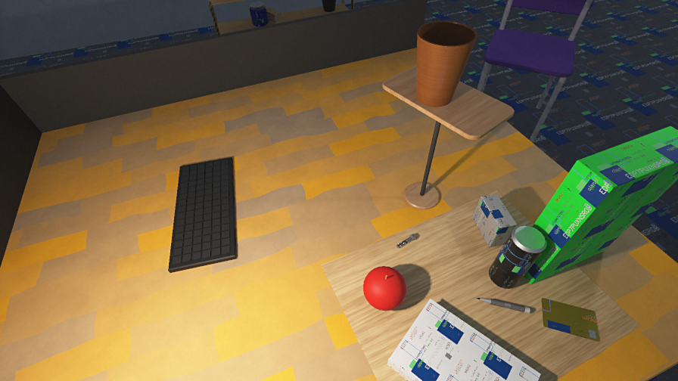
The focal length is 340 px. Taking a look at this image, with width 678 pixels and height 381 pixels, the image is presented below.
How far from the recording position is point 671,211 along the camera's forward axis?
1692 millimetres

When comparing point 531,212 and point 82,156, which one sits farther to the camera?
point 82,156

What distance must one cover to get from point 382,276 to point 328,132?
1.620ft

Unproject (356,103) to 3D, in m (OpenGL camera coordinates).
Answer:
(0.054, 0.267, -1.040)

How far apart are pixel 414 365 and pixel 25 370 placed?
637 millimetres

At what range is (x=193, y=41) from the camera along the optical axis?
3.196 feet

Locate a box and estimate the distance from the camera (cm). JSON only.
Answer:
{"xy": [493, 220], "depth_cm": 65.6}

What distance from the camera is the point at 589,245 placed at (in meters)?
0.597

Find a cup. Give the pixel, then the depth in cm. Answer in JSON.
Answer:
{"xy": [441, 60], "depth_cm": 49.3}

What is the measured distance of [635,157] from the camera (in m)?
0.466

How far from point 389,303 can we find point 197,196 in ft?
1.633

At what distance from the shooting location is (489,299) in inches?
23.91

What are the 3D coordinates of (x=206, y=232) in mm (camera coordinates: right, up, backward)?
(-280, -88, -716)

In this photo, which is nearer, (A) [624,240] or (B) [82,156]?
(A) [624,240]

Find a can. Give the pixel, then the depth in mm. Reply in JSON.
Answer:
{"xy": [517, 256], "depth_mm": 552}

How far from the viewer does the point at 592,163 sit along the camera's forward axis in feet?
1.513

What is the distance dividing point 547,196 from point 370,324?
505 mm

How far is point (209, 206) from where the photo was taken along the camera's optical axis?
76.5 cm

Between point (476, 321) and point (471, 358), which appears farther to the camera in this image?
point (476, 321)

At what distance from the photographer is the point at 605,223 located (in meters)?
0.536

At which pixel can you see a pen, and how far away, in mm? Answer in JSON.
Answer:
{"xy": [506, 305], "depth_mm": 599}
